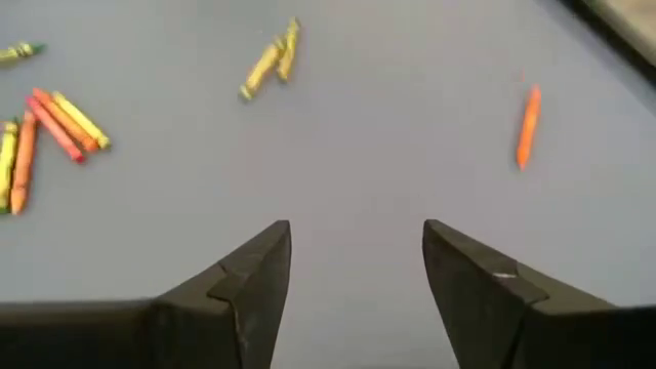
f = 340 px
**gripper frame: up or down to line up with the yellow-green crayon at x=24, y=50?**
up

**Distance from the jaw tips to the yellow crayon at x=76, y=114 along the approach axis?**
roughly 190 millimeters

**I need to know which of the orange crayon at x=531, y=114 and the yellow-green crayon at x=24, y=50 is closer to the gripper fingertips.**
the orange crayon

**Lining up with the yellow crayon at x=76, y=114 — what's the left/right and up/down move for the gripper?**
left 227 millimeters and up 11 millimeters

